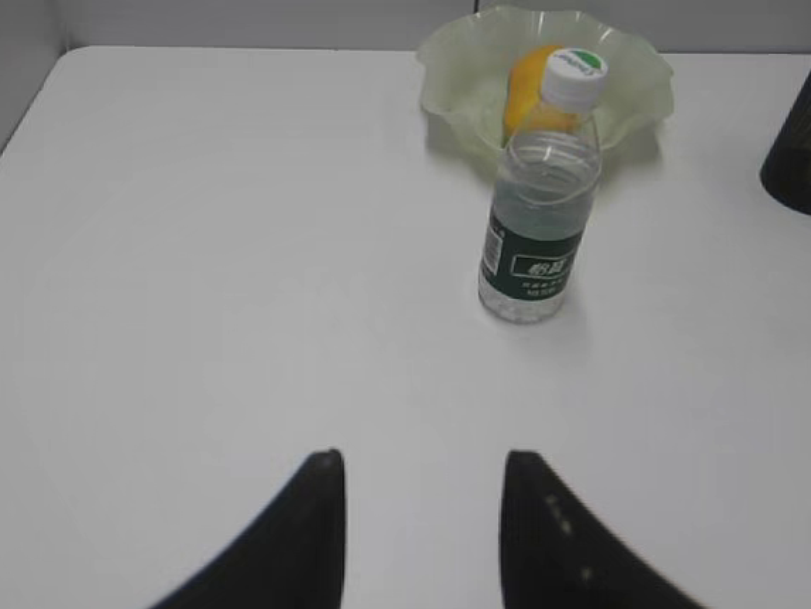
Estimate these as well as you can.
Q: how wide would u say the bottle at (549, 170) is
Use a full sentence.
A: The real-world width of the bottle at (549, 170) is close to 2.1 inches.
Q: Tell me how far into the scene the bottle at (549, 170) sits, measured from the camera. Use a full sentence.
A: The bottle at (549, 170) sits 14.6 inches from the camera.
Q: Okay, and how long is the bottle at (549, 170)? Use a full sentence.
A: Measured along its longest side, the bottle at (549, 170) is about 6.6 inches.
